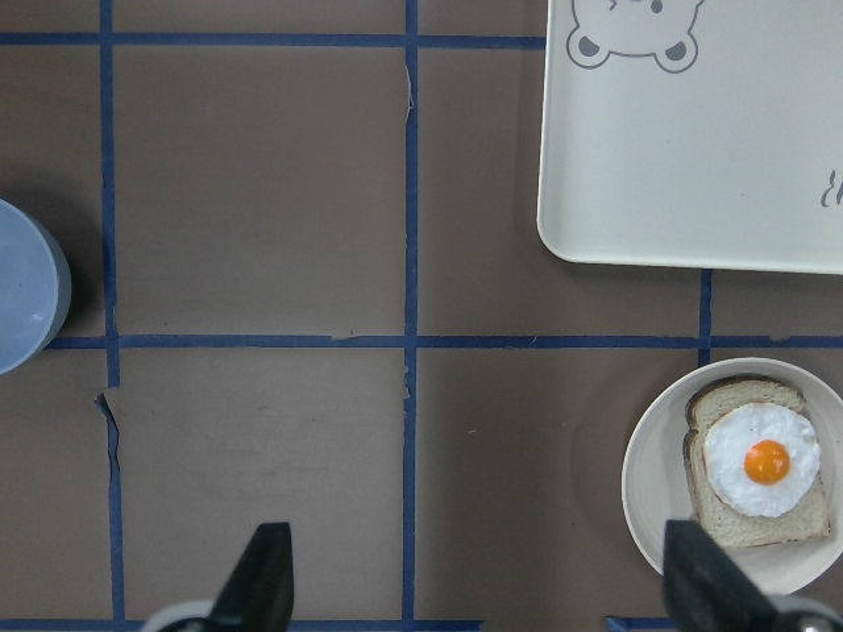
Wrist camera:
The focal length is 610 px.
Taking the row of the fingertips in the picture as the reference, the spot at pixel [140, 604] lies below it.
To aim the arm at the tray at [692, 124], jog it 0.197 meters right and 0.174 meters up.
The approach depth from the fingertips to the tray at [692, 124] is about 0.349 meters.
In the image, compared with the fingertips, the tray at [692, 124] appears higher.
